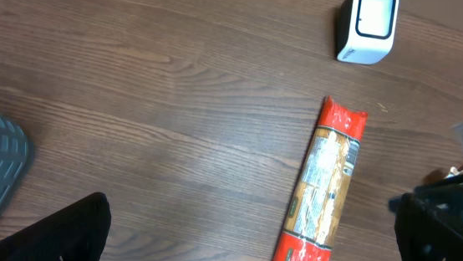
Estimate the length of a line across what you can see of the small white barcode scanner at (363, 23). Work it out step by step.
Real size ≈ 9.8 cm
Opposite edges: (339, 20), (394, 28)
Apparent size = √((394 − 339)² + (28 − 20)²) = 56 px
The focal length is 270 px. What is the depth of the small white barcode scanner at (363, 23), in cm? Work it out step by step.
Depth = focal length × real size / apparent size = 270 × 9.8 / 56 = 47.2 cm
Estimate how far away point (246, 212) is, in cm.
43.5
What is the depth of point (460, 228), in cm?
6.7
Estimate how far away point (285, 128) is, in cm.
47.9
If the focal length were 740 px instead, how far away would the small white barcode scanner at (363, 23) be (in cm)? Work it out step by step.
Depth = focal length × real size / apparent size = 740 × 9.8 / 56 = 129.5 cm
